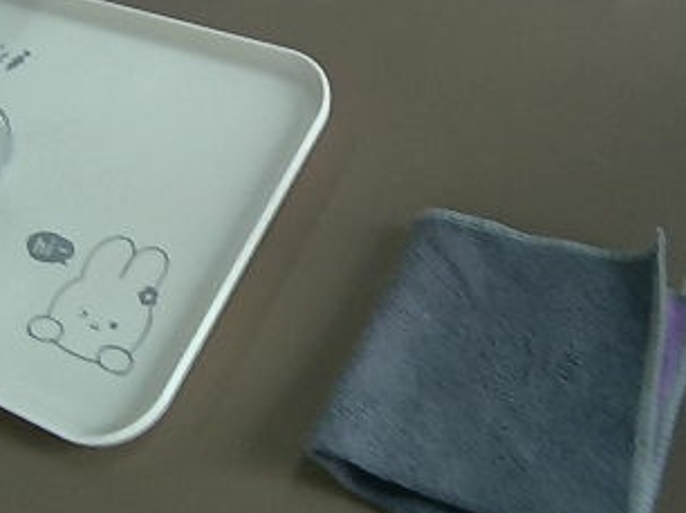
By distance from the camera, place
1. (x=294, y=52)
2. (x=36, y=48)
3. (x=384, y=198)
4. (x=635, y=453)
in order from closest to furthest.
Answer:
1. (x=635, y=453)
2. (x=384, y=198)
3. (x=294, y=52)
4. (x=36, y=48)

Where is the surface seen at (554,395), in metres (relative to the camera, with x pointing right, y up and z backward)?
(0.083, -0.055, -0.419)

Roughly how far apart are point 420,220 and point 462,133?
60 mm

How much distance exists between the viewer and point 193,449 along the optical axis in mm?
443

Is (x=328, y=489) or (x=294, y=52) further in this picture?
(x=294, y=52)

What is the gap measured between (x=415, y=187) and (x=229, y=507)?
6.64 inches

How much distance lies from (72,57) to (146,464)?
0.248 meters

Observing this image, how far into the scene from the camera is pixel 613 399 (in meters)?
0.413

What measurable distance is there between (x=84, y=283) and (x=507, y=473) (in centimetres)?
21.8

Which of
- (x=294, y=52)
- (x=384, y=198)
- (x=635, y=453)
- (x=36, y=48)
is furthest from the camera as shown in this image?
(x=36, y=48)

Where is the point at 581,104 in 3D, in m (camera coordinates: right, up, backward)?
(0.112, 0.072, -0.494)

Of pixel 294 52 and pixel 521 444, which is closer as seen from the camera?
pixel 521 444

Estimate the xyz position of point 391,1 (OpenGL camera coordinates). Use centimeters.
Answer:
(2.6, 13.6, -54.8)

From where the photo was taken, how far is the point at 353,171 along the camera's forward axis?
0.499 meters

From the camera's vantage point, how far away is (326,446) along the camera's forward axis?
0.414 meters

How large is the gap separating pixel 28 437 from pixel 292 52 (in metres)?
0.229

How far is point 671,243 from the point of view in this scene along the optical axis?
45.0 centimetres

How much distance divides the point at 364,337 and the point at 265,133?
0.436 ft

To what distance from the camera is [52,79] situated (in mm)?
565

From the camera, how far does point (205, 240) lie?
0.493m

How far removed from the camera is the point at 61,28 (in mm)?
584

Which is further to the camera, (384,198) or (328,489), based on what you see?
(384,198)

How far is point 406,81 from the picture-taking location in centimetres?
52.0
